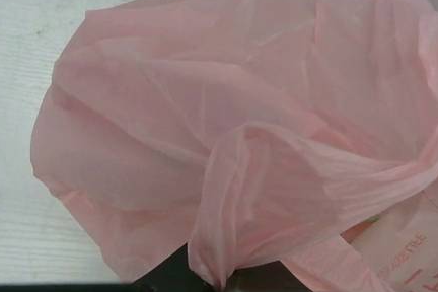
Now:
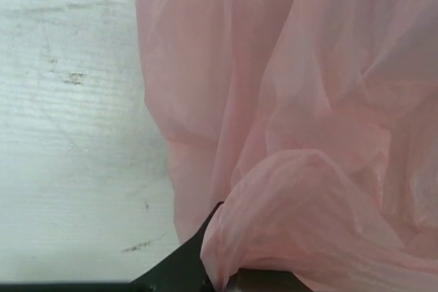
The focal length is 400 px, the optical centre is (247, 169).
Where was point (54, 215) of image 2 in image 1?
out of view
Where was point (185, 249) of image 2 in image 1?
on the gripper
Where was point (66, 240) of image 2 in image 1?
out of view
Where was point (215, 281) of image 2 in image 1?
on the gripper
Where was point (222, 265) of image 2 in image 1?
on the gripper
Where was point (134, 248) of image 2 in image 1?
out of view
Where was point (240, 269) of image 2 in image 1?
on the gripper
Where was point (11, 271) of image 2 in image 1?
out of view
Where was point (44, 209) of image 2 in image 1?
out of view
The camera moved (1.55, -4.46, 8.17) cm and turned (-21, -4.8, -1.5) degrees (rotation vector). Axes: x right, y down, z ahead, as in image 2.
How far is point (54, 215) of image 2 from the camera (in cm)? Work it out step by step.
In image 1: out of view, so can't triangulate
Depth by eye ≈ 22.8 cm
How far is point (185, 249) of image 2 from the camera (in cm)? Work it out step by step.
In image 1: it moves with the camera, so can't triangulate
Depth by eye ≈ 10.0 cm
